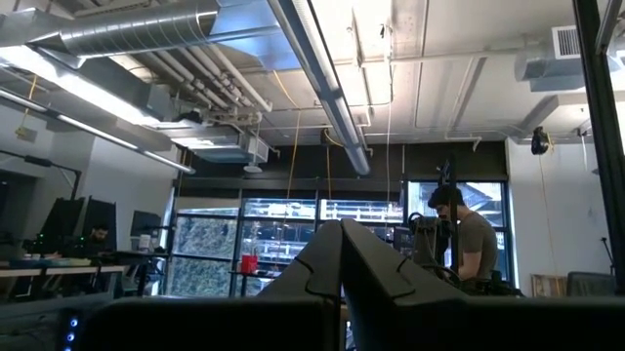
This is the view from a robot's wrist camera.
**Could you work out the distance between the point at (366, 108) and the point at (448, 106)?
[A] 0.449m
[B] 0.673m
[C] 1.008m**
C

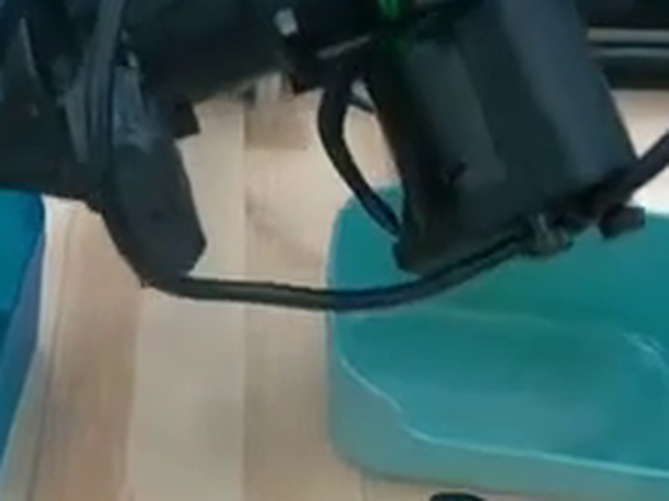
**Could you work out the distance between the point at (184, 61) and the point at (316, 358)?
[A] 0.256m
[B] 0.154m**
B

